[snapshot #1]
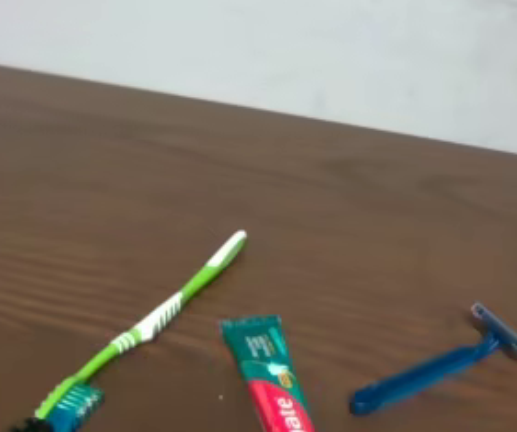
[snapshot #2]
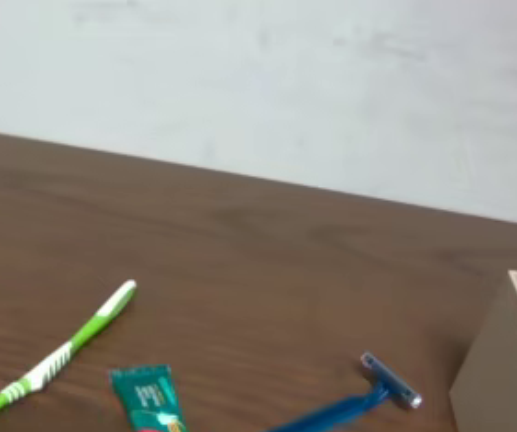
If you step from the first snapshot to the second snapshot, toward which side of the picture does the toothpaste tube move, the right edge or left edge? left edge
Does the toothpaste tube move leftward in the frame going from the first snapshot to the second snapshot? yes
